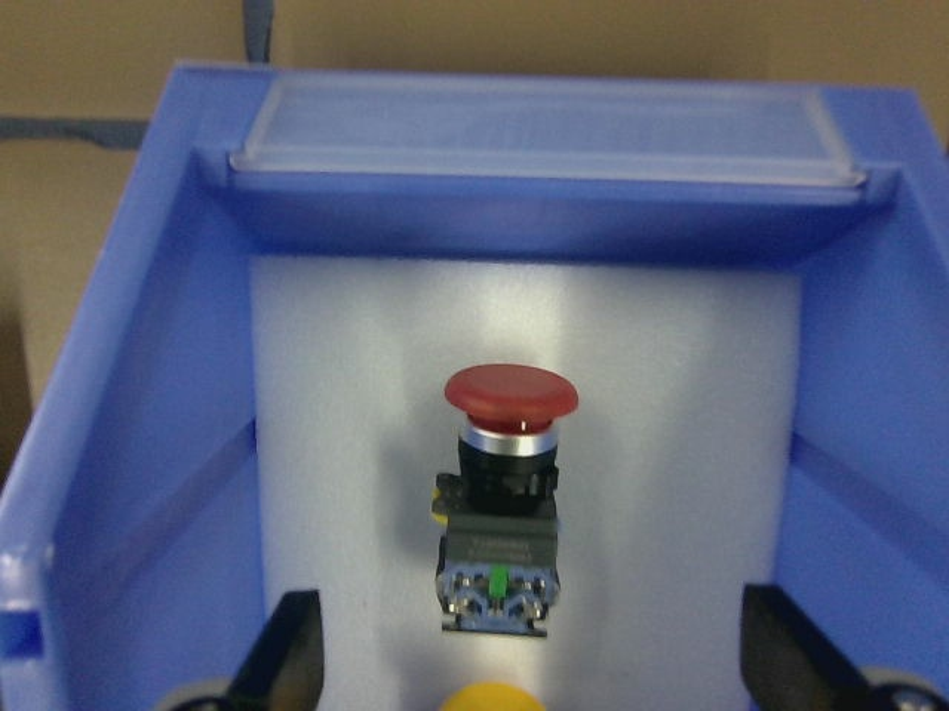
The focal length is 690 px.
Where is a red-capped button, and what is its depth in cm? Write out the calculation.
Position in the image: (506, 399)
Edges: (448, 399), (577, 399)
Apparent size = 577 − 448 = 129 px
Actual size ≈ 3.7 cm
Depth = focal length × actual size ÷ apparent size = 690 × 3.7 ÷ 129 = 19.8 cm
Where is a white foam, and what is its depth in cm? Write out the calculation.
Position in the image: (679, 359)
Edges: (261, 484), (782, 484)
Apparent size = 782 − 261 = 521 px
Actual size ≈ 17.3 cm
Depth = focal length × actual size ÷ apparent size = 690 × 17.3 ÷ 521 = 22.9 cm
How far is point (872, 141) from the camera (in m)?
0.176
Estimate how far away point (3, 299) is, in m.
0.246
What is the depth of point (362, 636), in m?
0.241
